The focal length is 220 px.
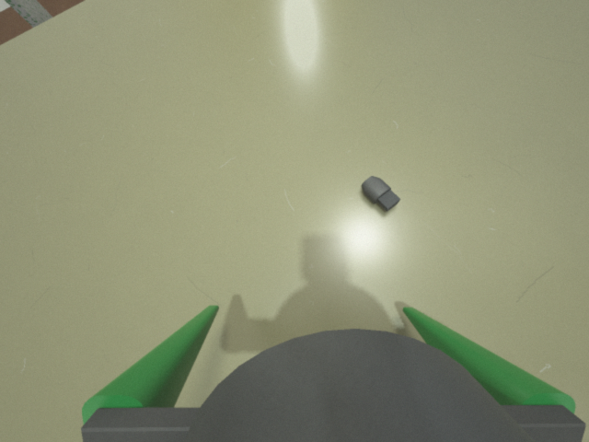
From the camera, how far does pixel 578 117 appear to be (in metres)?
0.175

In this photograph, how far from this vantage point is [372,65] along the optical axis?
0.753 feet

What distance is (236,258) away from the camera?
0.177m

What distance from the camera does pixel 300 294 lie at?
0.525 ft

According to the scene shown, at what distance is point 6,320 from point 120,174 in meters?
0.154

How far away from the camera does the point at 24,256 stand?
211 mm

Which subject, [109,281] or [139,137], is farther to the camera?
[139,137]

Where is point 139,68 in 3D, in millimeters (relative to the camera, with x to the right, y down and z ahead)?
(-206, -202, 293)

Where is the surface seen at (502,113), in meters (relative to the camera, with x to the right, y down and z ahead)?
(0.176, -0.091, 0.186)

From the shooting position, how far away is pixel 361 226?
17.1 cm

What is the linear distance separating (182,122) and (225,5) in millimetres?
216

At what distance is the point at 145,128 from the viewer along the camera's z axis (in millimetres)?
249

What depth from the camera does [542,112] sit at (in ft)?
0.594

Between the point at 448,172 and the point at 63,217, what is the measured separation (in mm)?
359

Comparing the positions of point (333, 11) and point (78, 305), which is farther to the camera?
point (333, 11)

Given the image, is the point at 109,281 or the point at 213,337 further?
the point at 109,281

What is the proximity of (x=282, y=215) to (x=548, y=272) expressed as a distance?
0.182 m
